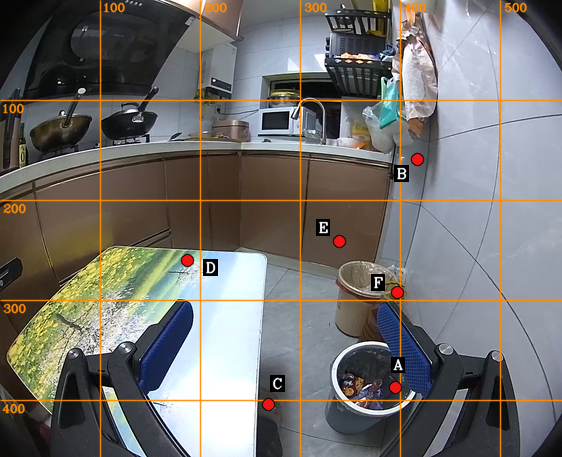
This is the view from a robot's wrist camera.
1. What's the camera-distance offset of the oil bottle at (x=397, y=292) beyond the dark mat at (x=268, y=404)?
approx. 4.5 inches
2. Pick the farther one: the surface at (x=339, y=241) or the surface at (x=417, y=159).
the surface at (x=339, y=241)
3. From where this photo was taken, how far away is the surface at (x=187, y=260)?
approx. 22.3 inches
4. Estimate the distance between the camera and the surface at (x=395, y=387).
approx. 18.5 inches
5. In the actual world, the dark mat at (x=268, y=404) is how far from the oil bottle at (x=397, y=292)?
approx. 22.3 inches
